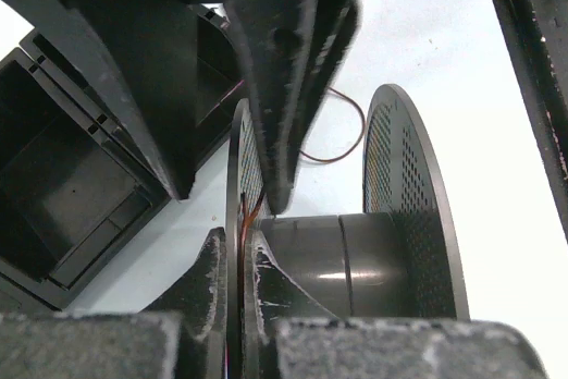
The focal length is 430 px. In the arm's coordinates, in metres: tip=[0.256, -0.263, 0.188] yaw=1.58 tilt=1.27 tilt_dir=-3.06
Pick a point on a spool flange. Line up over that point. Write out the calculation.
Spool flange: pixel (238, 175)
Spot straight below the gripper: (238, 239)
Gap right in the picture: about 0.004 m
Gap up in the picture: about 0.017 m
Picture right, in the arm's axes = (cos(yaw), sin(yaw)) = (cos(1.58), sin(1.58)) = (-0.009, 1.000)
Picture up, in the arm's axes = (-sin(yaw), cos(yaw)) = (-1.000, -0.009)
Move = gap right * picture right + gap up * picture up = 0.004 * (-0.009, 1.000) + 0.017 * (-1.000, -0.009) = (-0.017, 0.004) m
Target = tip + move = (0.256, -0.263) + (-0.017, 0.004) = (0.239, -0.259) m
Distance to move = sqrt((-0.017)^2 + 0.004^2) = 0.017 m
Lined up to begin with (within 0.02 m)? 0.017 < 0.02, so yes
